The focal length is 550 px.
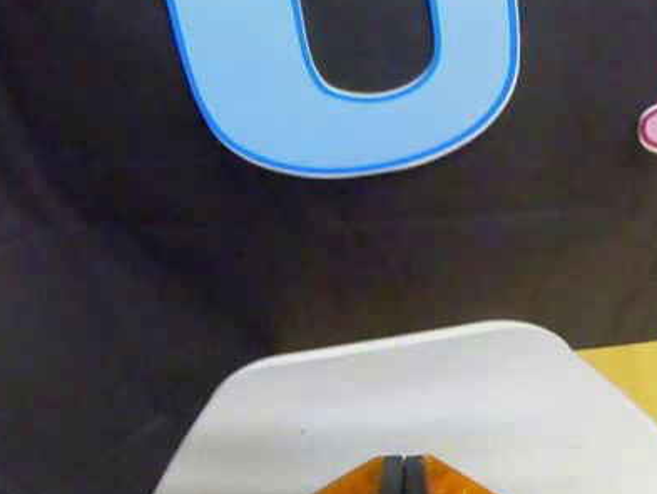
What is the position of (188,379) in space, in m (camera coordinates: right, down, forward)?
(-0.204, 0.213, 0.726)

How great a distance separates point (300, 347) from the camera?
2.240 ft

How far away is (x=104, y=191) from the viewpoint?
0.55 meters

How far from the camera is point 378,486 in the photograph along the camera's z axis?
0.13 m

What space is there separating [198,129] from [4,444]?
1.897ft

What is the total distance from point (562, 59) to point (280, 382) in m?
0.36

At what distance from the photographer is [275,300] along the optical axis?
0.62 metres

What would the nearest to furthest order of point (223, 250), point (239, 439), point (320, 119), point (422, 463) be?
point (422, 463) → point (239, 439) → point (320, 119) → point (223, 250)

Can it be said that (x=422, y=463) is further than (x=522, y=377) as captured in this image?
No

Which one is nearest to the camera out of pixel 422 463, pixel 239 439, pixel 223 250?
pixel 422 463

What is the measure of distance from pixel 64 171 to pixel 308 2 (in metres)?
0.34

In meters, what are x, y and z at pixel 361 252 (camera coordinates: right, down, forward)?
(0.035, 0.006, 0.560)

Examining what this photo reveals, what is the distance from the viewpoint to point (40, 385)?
0.64m

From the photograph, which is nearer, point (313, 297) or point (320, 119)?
point (320, 119)

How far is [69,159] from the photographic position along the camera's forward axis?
52.7 centimetres

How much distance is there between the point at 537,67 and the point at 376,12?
0.473 ft

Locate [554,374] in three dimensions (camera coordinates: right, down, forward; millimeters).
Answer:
(111, 74, 245)

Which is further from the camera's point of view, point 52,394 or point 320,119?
point 52,394

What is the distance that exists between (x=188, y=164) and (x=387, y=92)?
0.691 ft

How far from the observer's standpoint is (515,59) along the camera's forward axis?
0.40m

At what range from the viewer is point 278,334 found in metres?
0.67

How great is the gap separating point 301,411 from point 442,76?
316 millimetres

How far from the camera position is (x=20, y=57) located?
0.45m
